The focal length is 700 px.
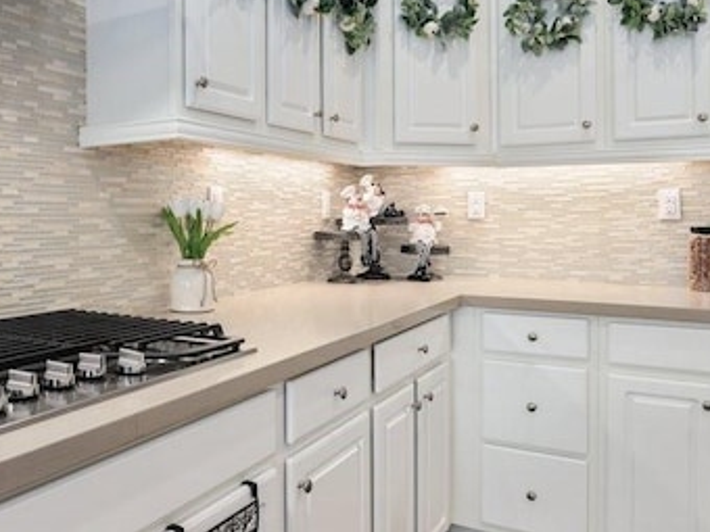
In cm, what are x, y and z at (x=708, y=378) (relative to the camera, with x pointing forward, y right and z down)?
(241, 107, 34)

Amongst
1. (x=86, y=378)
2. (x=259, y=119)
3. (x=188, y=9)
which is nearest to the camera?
(x=86, y=378)

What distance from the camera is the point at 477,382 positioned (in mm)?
2671

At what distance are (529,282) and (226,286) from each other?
1.32 meters

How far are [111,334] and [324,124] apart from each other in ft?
4.03

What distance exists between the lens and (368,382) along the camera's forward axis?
1913mm

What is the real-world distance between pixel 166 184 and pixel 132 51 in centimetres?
49

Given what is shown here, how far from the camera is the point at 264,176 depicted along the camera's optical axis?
2.59 metres

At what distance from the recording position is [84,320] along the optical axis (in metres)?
1.59

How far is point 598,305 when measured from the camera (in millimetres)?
2472

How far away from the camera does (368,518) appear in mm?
1930

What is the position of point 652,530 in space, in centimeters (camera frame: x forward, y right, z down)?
(252, 93, 84)

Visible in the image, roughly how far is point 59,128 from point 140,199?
1.17 feet

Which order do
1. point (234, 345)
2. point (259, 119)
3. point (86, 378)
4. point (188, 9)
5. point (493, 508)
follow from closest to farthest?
point (86, 378)
point (234, 345)
point (188, 9)
point (259, 119)
point (493, 508)

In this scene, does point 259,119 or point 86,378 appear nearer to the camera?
point 86,378

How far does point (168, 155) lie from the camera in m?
2.08

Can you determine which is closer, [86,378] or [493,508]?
[86,378]

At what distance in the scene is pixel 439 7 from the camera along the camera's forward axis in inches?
108

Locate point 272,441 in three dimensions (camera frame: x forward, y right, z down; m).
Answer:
(1.44, -0.17, 0.35)

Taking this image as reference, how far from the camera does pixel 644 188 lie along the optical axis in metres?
2.98

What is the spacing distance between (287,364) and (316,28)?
4.37 ft

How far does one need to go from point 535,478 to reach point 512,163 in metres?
1.19

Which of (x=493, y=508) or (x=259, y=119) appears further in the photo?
(x=493, y=508)
